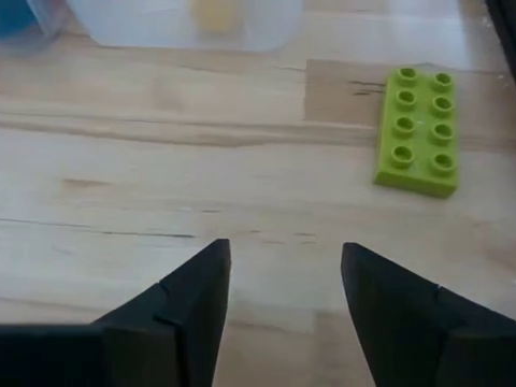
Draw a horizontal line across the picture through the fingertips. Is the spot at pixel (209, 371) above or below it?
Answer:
below
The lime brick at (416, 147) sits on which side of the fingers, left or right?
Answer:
right
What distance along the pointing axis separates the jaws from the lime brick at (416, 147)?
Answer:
around 5.0 cm
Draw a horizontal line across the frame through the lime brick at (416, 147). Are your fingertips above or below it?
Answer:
below
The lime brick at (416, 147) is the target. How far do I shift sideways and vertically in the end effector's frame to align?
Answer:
5.8 cm to the right / 2.2 cm up
